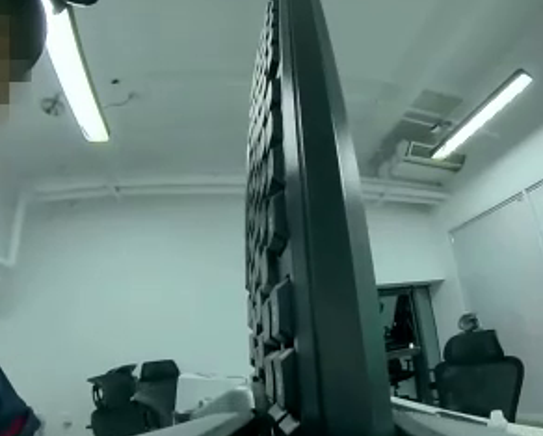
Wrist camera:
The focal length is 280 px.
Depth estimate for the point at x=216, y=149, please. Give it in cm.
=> 310 centimetres
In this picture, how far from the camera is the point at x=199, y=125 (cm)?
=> 281 centimetres
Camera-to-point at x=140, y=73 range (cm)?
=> 227 centimetres
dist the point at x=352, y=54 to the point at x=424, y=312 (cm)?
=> 310 centimetres
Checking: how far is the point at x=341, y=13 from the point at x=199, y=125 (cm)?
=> 161 centimetres
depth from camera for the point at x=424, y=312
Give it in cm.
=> 320 centimetres
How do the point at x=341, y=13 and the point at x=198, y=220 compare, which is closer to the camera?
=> the point at x=341, y=13
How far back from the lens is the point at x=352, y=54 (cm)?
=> 231 centimetres
